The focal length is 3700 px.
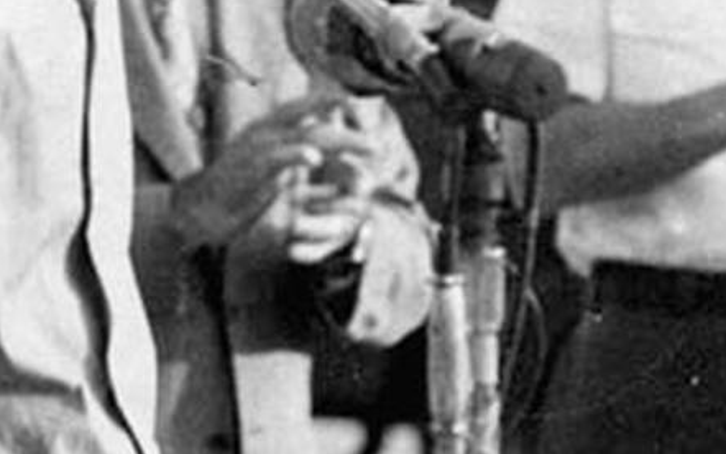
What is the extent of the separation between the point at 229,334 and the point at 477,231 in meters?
0.51

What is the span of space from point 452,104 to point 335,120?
501 millimetres

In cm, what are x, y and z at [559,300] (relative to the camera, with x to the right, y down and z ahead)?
(23, 9, 432)

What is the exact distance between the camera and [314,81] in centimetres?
332

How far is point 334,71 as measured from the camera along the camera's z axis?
302 centimetres

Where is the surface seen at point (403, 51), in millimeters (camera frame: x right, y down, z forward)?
(31, -135, 2867)

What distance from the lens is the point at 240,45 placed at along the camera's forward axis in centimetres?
346

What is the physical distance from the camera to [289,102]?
3357 mm

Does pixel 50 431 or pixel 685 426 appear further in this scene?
pixel 685 426

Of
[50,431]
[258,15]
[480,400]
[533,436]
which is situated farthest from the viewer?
[533,436]

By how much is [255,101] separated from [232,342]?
226 mm

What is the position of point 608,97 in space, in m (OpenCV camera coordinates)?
(0.24, -0.13, 3.66)

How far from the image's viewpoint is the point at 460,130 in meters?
2.91

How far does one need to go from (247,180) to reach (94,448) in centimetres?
118

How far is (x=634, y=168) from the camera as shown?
141 inches

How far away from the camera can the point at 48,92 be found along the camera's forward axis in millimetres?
2118

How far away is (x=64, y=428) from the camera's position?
2159 millimetres

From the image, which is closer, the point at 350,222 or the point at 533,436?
the point at 350,222

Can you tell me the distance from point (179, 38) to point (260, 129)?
0.15m

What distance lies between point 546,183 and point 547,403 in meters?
0.31

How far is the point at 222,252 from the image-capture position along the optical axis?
134 inches

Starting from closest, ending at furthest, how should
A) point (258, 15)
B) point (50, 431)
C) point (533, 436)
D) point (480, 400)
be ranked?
1. point (50, 431)
2. point (480, 400)
3. point (258, 15)
4. point (533, 436)
